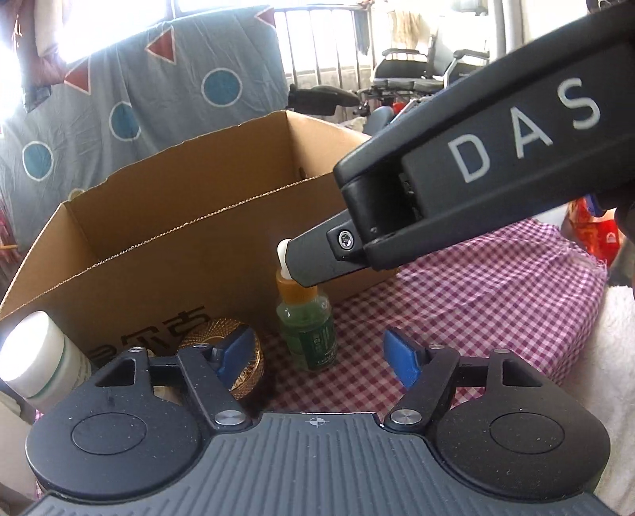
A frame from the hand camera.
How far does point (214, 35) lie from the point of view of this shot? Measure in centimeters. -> 107.2 centimeters
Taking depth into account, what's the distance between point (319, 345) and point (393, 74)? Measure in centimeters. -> 157.0 centimeters
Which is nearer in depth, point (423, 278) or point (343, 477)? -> point (343, 477)
